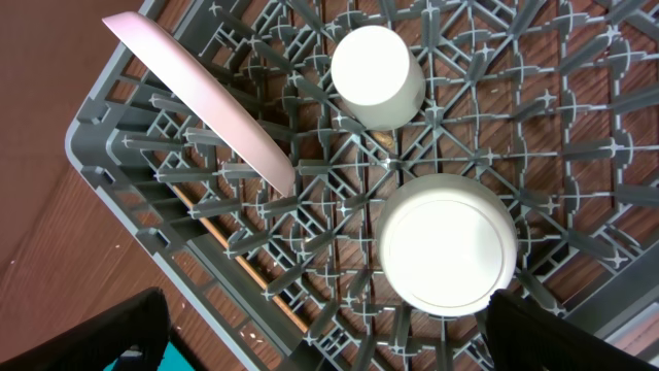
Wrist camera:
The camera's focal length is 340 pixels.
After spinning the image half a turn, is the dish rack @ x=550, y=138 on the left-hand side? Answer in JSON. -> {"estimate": "yes"}
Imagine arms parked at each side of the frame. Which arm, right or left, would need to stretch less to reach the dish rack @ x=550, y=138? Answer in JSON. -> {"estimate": "right"}
